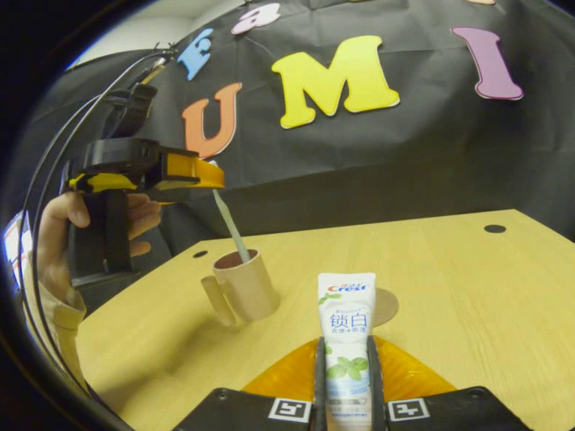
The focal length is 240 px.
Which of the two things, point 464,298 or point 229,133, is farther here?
point 229,133

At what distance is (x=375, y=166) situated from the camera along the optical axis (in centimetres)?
55.9

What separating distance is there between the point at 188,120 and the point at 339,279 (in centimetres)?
102.4

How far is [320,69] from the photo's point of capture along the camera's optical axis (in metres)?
0.576

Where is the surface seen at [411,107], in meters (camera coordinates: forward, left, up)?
(0.467, -0.283, 0.319)

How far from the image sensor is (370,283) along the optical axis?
15.2 cm

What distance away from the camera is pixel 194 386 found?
0.195 m

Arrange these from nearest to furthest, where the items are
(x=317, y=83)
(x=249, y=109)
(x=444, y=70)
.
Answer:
(x=444, y=70)
(x=317, y=83)
(x=249, y=109)

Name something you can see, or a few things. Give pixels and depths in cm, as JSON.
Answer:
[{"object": "round thin tan coaster", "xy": [385, 306], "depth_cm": 26.2}, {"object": "table", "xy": [481, 311], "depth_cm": 17.9}, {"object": "side handle", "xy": [218, 301], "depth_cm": 27.7}]

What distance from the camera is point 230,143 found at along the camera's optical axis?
78.2 centimetres

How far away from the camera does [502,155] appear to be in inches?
14.73

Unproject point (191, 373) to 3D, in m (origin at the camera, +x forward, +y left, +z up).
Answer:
(0.220, 0.147, -0.219)

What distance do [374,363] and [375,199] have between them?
0.550 metres

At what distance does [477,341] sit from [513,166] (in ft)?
1.709

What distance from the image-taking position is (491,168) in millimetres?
402

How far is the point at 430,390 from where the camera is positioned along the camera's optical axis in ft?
0.180

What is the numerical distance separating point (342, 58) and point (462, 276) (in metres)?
0.701

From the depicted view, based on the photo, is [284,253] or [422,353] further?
[284,253]
